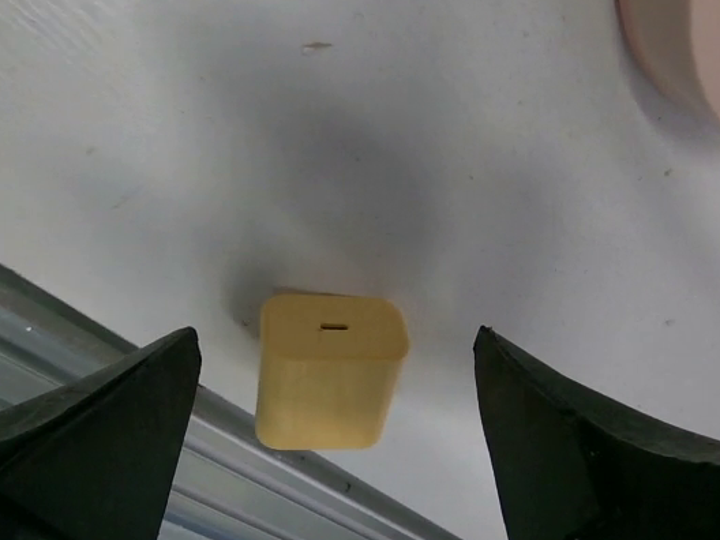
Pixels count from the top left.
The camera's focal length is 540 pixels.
What depth does the camera see the yellow plug at <332, 372> at? Use meters. Round it. Reply in plain English.
The camera is 0.15 m from the yellow plug at <332, 372>.

How far away from the viewer does pixel <651, 111> sit? Use meters. Round it. Reply in plain English.
0.13 m or so.

Okay, pixel <701, 397> versus pixel <607, 300>: which one's closer to the camera? Reply in plain English.
Pixel <607, 300>.

i need the depth for pixel <577, 257>
Use meters. Round it. Reply in plain English.
Around 0.16 m.

Which sits further from the lens, pixel <34, 499> or pixel <387, 486>? Reply in plain English.
Pixel <387, 486> is the farther one.

depth of pixel <329, 158>
Use meters. Round it. Reply in plain English.
The depth is 0.14 m.

Please give distance of pixel <577, 257> from the yellow plug at <332, 372>. Use meters. Round it. Reply in plain English.
Approximately 0.08 m.

